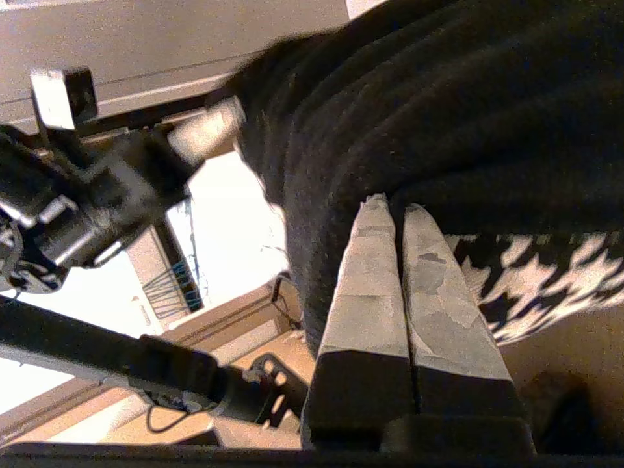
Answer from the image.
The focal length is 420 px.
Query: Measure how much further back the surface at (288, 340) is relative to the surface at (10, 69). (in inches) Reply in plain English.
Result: The depth of the surface at (288, 340) exceeds that of the surface at (10, 69) by 24.5 inches.
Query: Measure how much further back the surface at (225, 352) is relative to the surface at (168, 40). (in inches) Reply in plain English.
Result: The depth of the surface at (225, 352) exceeds that of the surface at (168, 40) by 22.2 inches.
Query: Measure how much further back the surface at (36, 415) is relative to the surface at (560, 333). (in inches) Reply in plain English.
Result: The depth of the surface at (36, 415) exceeds that of the surface at (560, 333) by 12.1 inches.
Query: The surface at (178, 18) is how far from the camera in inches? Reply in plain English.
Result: Relative to the camera, the surface at (178, 18) sits at a depth of 21.4 inches.
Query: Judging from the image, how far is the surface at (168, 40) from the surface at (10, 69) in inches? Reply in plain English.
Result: From the surface at (168, 40) to the surface at (10, 69) it is 6.8 inches.
